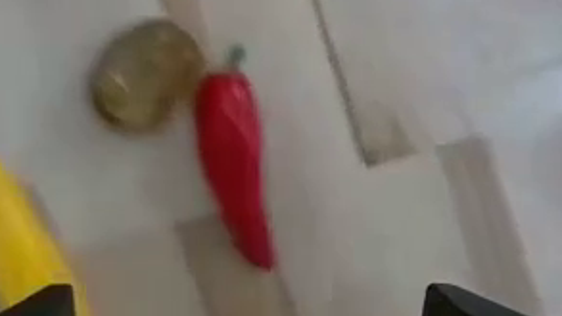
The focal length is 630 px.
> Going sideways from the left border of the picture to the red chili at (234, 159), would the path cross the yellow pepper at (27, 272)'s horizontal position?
Yes.
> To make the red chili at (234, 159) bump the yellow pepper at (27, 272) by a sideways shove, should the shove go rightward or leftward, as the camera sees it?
Leftward.
